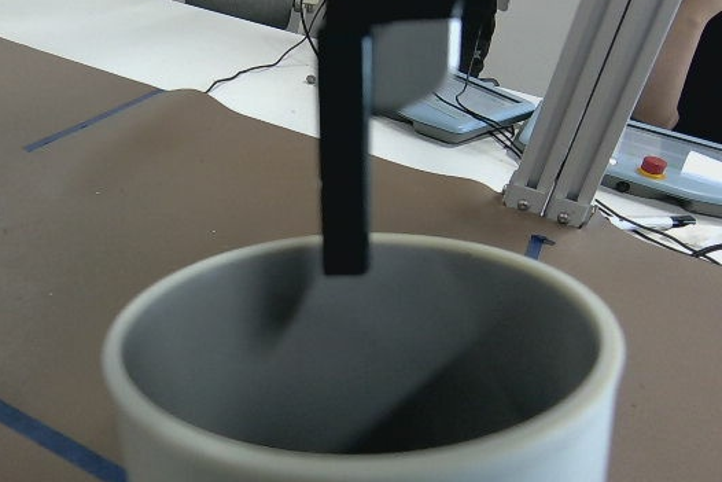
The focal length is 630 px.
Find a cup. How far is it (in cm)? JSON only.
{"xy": [415, 408], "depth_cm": 15.1}
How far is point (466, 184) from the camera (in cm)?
56.9
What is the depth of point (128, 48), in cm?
110.3
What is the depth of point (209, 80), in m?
1.027
